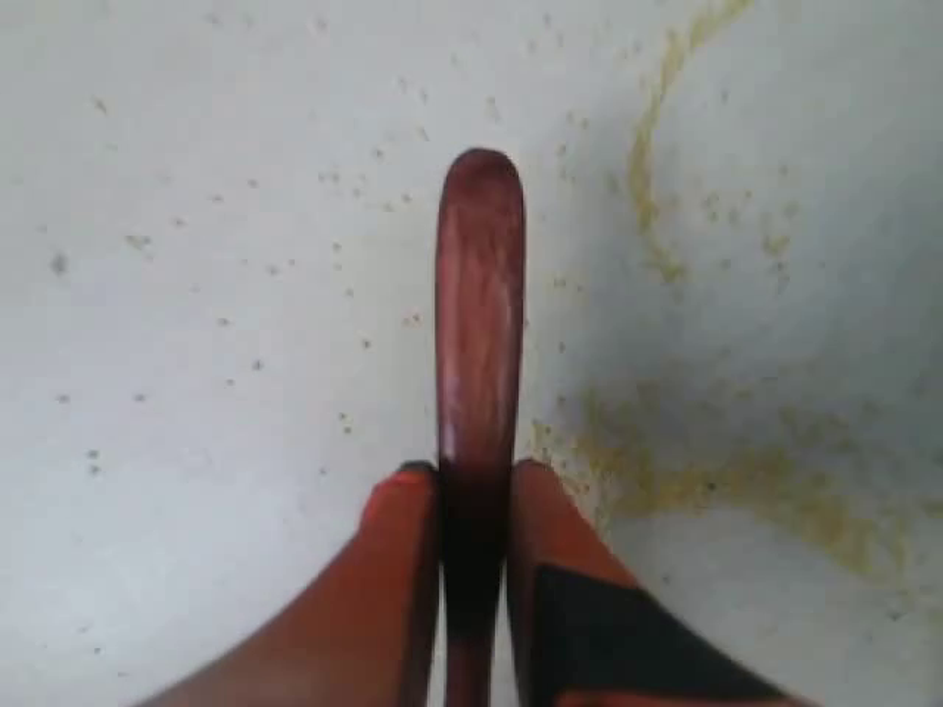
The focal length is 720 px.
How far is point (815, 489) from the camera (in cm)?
14.9
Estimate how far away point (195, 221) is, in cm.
15.8
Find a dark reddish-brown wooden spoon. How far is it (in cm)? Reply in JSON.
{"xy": [479, 257], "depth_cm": 9.3}
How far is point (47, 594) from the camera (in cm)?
16.5
